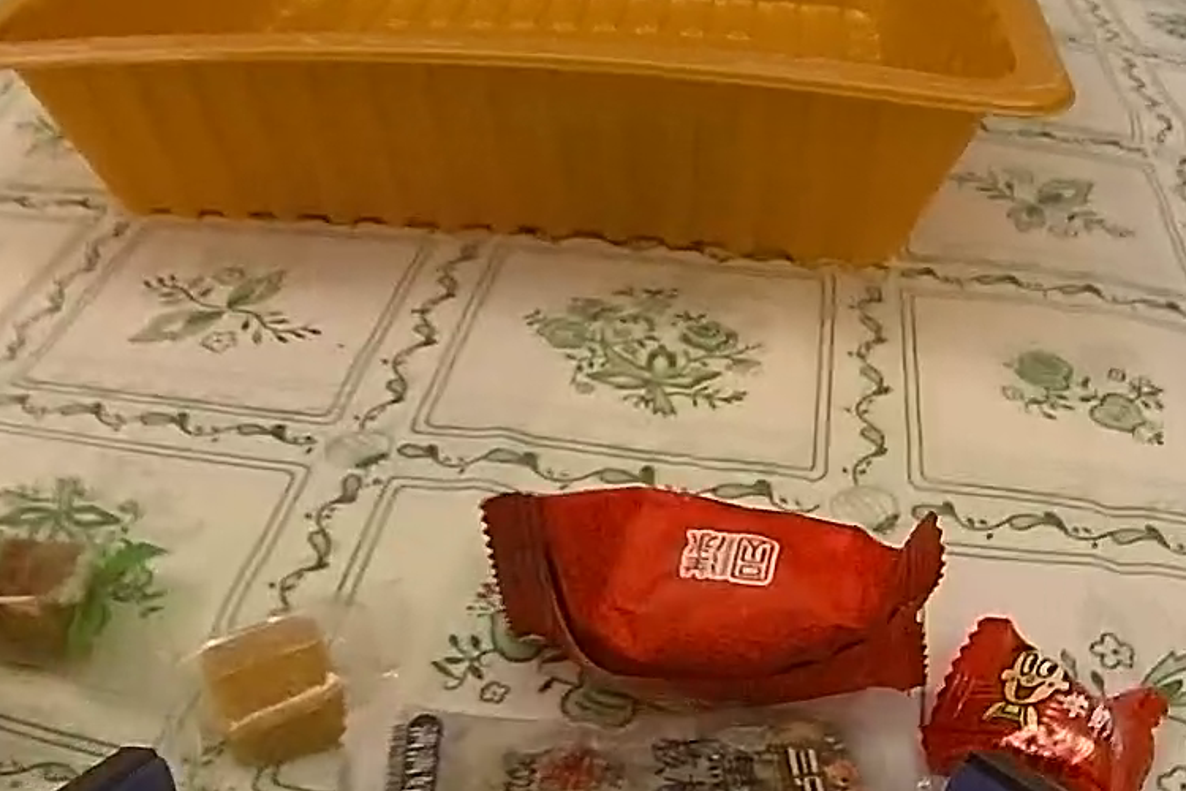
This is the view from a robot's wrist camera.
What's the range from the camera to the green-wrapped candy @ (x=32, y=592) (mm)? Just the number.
191
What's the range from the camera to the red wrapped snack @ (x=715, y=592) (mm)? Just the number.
161
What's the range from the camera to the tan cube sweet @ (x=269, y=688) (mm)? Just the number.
180
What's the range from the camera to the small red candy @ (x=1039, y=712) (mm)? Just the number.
165
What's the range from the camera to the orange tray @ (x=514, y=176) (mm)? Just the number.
278
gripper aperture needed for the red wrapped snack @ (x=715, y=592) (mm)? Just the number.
28
